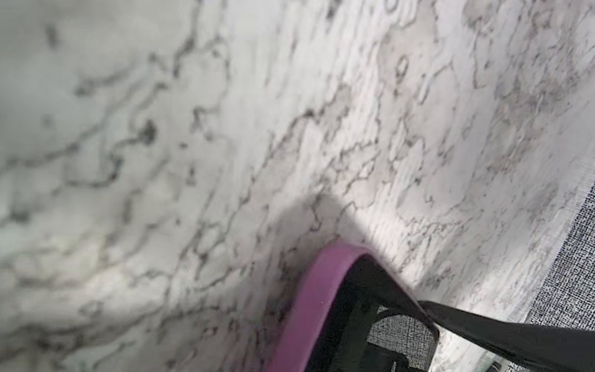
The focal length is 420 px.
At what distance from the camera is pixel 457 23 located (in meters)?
0.111

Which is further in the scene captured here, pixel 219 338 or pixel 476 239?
pixel 476 239

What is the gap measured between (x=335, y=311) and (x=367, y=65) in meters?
0.050

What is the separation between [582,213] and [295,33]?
73.8 centimetres

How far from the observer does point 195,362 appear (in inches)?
3.19

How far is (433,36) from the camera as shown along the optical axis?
105 mm

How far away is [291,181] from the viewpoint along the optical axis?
8.4 centimetres

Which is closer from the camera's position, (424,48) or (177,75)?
(177,75)

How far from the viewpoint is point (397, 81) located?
10.0 centimetres

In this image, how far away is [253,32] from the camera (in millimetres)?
65

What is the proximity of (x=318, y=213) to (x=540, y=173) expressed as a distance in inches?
9.01

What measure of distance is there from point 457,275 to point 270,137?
0.545 feet

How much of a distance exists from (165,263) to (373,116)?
0.056 meters

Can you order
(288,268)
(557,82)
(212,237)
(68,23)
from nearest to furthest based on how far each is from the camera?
(68,23), (212,237), (288,268), (557,82)

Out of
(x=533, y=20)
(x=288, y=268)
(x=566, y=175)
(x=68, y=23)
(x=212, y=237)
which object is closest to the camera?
(x=68, y=23)

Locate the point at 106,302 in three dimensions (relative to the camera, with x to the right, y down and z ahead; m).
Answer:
(-0.028, 0.016, 0.062)

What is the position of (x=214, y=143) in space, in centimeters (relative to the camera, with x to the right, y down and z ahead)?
(-1.3, -0.6, 6.7)

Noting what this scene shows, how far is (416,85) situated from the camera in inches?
4.23

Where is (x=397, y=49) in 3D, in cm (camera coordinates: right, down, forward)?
(2.2, -2.8, 9.5)

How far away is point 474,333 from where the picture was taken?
0.154 m

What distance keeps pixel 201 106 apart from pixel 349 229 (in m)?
0.057

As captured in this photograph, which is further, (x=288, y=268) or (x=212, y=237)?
(x=288, y=268)

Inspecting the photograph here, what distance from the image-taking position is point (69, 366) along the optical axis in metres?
0.061
